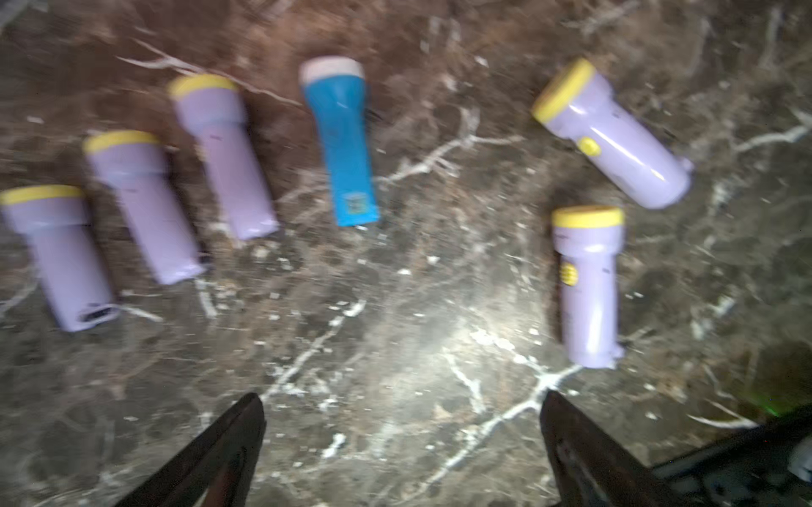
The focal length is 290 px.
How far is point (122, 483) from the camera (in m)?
0.30
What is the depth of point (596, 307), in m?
0.22
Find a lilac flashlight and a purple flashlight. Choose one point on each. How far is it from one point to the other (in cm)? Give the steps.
Lilac flashlight: at (588, 227), depth: about 21.1 cm
Purple flashlight: at (125, 154), depth: about 22.6 cm
Difference across the image: about 36.2 cm
Depth difference = 22.6 - 21.1 = 1.5 cm
Straight-line distance = sqrt(difference across the image^2 + depth difference^2) = sqrt(36.2^2 + 1.5^2) = 36.2 cm
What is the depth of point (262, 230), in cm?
23.9
